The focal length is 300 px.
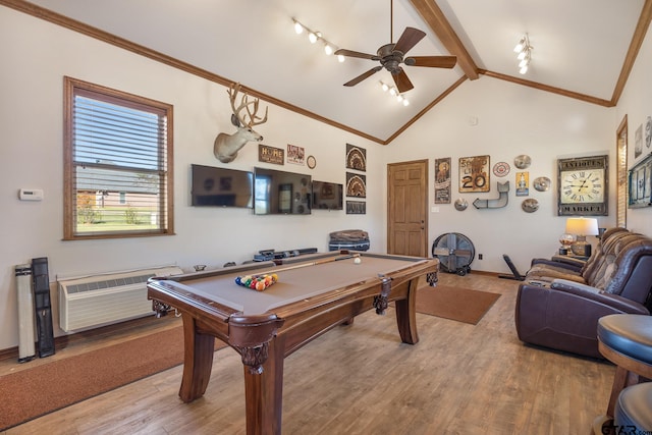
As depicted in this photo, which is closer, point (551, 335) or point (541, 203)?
point (551, 335)

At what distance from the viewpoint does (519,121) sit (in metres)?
5.59

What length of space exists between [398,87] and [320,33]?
4.01 feet

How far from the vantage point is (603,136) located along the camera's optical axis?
4895 millimetres

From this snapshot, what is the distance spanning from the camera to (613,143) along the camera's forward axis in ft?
15.7

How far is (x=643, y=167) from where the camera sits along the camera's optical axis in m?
2.82

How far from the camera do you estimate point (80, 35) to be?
2854 millimetres

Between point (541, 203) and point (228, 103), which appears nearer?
point (228, 103)

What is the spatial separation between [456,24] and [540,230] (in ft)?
12.4

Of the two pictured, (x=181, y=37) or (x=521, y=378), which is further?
(x=181, y=37)

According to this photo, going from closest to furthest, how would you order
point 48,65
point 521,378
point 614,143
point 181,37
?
point 521,378 < point 48,65 < point 181,37 < point 614,143

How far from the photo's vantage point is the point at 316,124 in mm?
5457

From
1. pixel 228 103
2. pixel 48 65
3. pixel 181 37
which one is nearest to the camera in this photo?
pixel 48 65

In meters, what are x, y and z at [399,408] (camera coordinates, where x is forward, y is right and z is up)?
(1.87, 0.46, -1.19)

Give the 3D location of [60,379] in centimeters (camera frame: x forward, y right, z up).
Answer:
(217, -193, -118)

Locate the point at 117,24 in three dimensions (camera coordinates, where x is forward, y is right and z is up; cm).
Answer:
(293, -204, 189)

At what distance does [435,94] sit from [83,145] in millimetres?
6044

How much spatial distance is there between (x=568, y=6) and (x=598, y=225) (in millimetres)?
3511

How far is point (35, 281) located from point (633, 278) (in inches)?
190

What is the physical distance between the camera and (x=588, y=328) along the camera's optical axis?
240 centimetres

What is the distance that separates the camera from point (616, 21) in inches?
122

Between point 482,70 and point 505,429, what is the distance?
6082 millimetres

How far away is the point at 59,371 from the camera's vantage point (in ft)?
7.47
